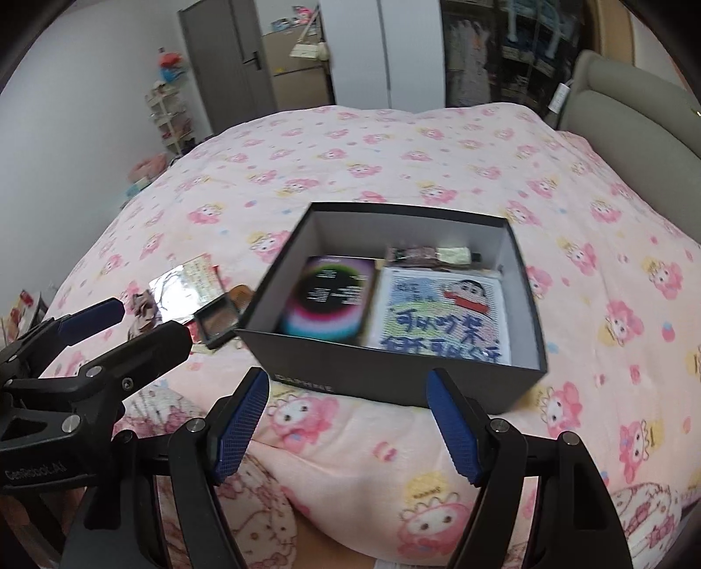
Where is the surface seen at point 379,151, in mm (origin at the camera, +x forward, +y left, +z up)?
(698, -94, 430)

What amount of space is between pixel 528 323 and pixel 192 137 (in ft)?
9.397

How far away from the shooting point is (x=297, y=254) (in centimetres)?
36.9

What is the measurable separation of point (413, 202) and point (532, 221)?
258 millimetres

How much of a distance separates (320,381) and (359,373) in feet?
0.179

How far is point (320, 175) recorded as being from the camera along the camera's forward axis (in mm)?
635

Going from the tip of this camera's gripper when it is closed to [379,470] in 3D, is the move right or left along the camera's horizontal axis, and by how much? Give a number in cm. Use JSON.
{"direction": "right", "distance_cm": 3.1}

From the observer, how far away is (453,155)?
65.8 centimetres

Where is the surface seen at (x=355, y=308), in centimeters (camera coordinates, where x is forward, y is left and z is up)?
(33.4, -1.0, -1.1)

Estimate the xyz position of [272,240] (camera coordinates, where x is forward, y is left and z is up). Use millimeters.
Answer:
(496, 143, 112)

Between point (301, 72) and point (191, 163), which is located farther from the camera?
point (301, 72)

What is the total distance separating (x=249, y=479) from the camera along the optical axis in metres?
0.206

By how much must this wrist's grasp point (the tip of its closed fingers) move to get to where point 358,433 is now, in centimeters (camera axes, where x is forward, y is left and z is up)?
(13.0, -1.0, -10.4)

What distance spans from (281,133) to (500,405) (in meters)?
1.105

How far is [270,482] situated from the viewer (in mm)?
227

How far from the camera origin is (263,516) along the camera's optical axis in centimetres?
17.7

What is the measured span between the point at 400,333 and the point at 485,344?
0.335 feet

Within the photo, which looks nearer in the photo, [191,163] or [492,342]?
[492,342]

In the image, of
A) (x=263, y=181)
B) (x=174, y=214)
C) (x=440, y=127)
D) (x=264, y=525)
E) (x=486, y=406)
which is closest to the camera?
(x=264, y=525)

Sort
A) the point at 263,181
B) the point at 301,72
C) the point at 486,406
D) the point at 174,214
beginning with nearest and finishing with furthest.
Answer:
the point at 486,406
the point at 174,214
the point at 263,181
the point at 301,72

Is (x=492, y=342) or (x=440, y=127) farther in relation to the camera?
(x=440, y=127)

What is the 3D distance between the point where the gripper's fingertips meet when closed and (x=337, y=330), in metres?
0.186

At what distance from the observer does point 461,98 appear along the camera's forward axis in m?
1.361

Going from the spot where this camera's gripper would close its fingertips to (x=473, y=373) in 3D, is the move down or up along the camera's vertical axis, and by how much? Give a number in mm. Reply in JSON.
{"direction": "down", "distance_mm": 26}

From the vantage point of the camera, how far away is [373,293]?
35.0cm

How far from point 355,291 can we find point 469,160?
1.881 feet

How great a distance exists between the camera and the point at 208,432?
70 millimetres
